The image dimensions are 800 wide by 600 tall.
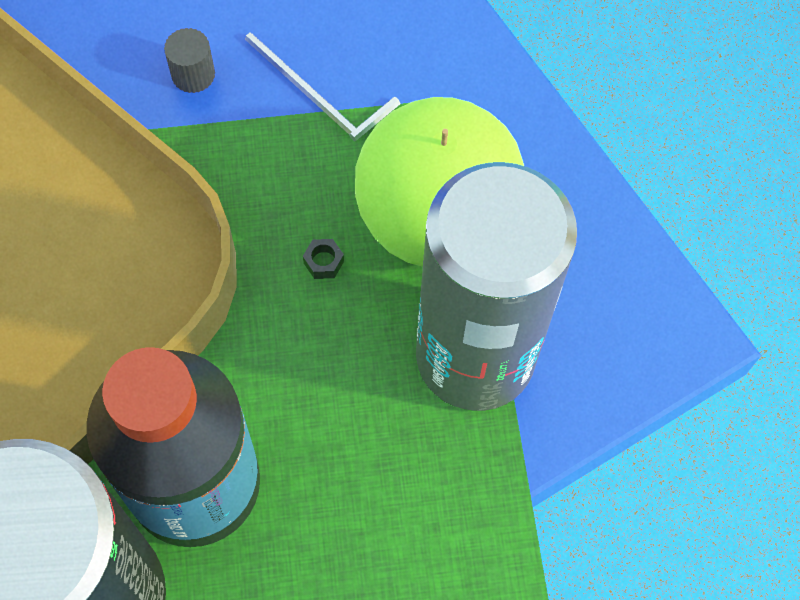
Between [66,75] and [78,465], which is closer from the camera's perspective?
[78,465]

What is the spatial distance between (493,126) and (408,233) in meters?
0.059

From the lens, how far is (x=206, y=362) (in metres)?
0.473

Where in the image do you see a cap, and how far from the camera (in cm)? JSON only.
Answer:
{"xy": [189, 60], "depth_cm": 59.9}

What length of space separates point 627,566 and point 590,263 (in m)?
0.900

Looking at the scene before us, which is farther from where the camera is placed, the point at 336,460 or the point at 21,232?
the point at 21,232

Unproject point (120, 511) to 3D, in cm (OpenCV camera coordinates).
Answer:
(-9.7, 7.3, 44.3)

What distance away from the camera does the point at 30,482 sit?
0.418 metres

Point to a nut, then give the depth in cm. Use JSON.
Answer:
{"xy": [320, 248], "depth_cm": 58.3}

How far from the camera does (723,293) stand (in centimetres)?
154.7

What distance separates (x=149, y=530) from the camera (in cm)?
52.6

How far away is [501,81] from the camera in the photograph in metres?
0.625

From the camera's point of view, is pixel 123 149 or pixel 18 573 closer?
pixel 18 573

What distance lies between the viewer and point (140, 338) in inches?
22.27

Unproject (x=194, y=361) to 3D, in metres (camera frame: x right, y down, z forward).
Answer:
(-0.075, 0.023, 0.468)

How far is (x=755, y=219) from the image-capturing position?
1.587m

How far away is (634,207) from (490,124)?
9.6 centimetres

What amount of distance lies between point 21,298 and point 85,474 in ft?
0.574

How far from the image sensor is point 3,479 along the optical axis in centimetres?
41.8
